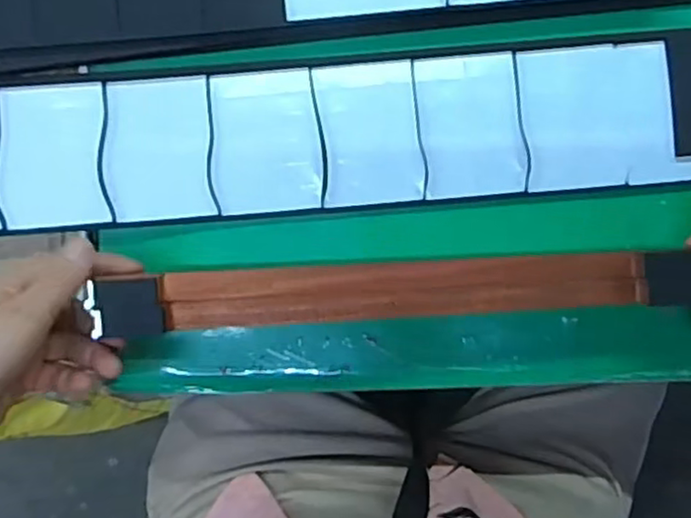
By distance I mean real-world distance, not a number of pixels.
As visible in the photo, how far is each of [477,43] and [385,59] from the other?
0.059m

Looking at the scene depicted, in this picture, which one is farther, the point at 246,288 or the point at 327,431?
the point at 327,431

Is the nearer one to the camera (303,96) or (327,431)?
(303,96)

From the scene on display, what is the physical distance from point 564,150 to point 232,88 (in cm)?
21.3

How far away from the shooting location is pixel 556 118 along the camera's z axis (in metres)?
0.428

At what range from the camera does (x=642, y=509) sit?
1.072 meters

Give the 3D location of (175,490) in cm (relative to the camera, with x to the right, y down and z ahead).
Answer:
(-13.6, 18.7, 54.3)

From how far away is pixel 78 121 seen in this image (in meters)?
0.435

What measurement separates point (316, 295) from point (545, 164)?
0.172 meters

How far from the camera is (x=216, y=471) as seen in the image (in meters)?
0.528

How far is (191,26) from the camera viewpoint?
0.422 meters

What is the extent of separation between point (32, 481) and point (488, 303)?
0.974 metres

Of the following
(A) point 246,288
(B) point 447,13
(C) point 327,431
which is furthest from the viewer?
(C) point 327,431

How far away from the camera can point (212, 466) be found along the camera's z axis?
1.738 feet

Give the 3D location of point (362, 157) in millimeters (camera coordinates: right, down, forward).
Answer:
(11, -63, 429)

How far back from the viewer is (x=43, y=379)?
377mm

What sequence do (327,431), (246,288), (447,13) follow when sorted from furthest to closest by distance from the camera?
(327,431), (447,13), (246,288)

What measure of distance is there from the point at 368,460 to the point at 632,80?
0.335 meters

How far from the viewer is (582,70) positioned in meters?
0.428

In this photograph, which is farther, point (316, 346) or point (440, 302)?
point (316, 346)

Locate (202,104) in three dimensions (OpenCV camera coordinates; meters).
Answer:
(-0.089, -0.096, 0.435)

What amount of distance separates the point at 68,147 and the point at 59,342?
0.127 meters

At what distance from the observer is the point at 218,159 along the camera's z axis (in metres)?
0.433
